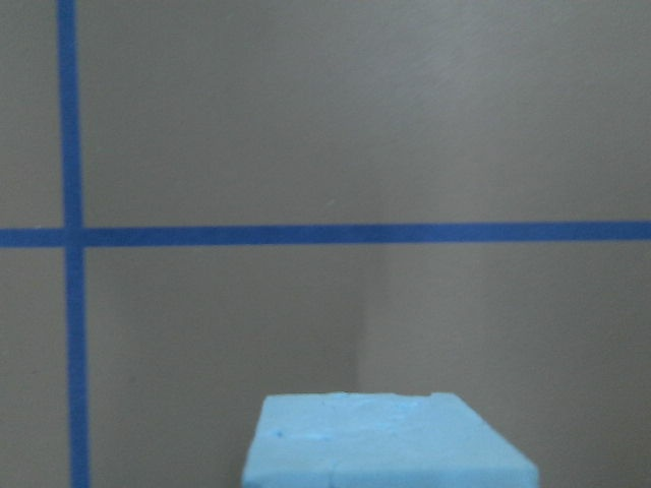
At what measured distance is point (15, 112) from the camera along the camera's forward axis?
21.6 centimetres

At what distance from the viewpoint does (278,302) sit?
22.0 centimetres

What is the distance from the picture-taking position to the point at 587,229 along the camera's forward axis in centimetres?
22.7

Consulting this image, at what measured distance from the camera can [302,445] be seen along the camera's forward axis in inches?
4.51

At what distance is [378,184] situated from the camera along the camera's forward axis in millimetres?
223

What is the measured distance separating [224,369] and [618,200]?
20.6cm

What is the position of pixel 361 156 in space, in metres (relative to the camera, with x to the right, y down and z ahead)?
(0.017, -0.041, 0.223)

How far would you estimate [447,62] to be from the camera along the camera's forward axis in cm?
22.4

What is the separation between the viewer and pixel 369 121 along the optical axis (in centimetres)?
22.3

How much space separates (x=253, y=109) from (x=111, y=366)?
0.137 meters

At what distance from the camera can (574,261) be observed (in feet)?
0.742

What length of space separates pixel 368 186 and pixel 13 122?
0.167 m

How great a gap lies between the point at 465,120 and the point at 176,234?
0.147m

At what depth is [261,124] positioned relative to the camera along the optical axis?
0.221 meters

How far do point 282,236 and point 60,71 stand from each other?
128mm

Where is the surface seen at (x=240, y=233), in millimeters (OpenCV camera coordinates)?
(-40, -4, 220)

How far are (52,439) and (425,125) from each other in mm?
228

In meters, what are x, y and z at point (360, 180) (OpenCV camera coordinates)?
(0.017, -0.029, 0.222)
